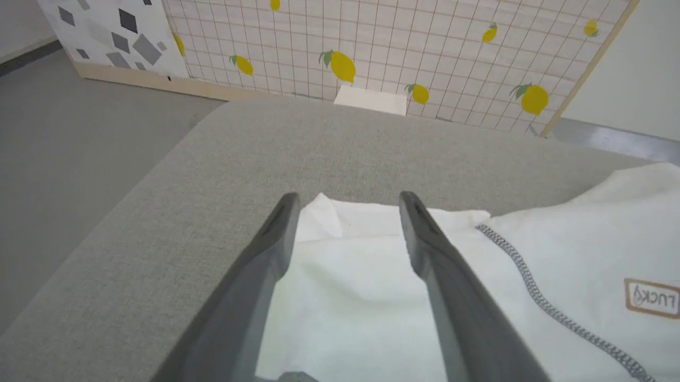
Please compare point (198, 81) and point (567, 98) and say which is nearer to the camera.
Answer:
point (567, 98)
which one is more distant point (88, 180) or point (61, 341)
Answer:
point (88, 180)
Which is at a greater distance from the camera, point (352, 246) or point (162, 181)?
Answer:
point (162, 181)
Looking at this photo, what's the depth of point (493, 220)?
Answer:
215 mm
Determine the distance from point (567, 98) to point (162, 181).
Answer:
1002 mm
